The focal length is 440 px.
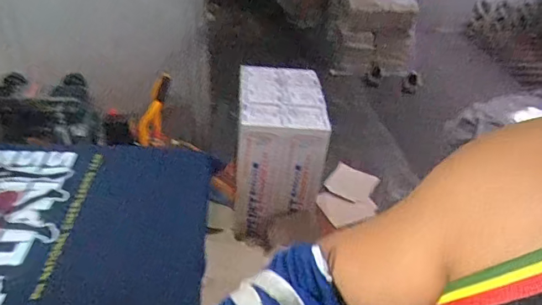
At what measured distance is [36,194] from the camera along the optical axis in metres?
0.786

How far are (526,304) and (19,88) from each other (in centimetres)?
140.3

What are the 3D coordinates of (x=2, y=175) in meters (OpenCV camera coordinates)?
(-0.502, 0.044, 0.817)

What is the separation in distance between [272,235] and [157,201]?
106.6cm

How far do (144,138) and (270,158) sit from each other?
465mm

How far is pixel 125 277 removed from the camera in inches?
26.53

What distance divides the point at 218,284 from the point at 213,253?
13.3cm

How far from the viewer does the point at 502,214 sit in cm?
22.2

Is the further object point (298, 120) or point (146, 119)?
point (298, 120)

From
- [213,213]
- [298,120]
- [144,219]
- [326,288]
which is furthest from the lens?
[213,213]

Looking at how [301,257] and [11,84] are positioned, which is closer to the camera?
[301,257]

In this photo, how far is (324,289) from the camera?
1.123 feet

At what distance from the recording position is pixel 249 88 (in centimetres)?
179.3

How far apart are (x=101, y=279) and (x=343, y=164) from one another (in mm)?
2005

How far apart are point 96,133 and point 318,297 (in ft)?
3.881

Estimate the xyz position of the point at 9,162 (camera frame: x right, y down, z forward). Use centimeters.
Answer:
(-50.4, 2.0, 84.4)

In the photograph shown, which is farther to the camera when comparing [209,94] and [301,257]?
[209,94]

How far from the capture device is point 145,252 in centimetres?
71.3

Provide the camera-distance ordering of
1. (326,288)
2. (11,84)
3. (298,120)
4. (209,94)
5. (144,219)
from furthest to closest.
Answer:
(209,94), (298,120), (11,84), (144,219), (326,288)

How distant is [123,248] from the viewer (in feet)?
2.326

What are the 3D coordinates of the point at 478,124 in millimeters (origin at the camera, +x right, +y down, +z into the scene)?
(846, -114, 1787)

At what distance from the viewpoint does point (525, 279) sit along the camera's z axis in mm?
197

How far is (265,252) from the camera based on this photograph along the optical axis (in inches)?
71.38
